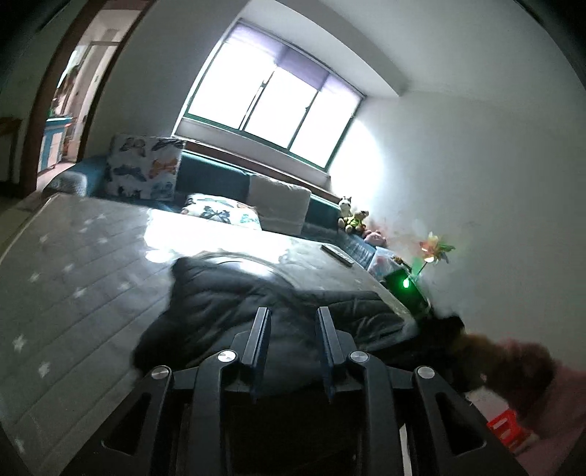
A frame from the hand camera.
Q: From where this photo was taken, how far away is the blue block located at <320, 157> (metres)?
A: Not visible
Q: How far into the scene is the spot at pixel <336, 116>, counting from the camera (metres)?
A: 2.97
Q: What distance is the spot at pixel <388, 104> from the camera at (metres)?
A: 2.50
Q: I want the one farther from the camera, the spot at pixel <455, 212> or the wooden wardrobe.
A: Not found
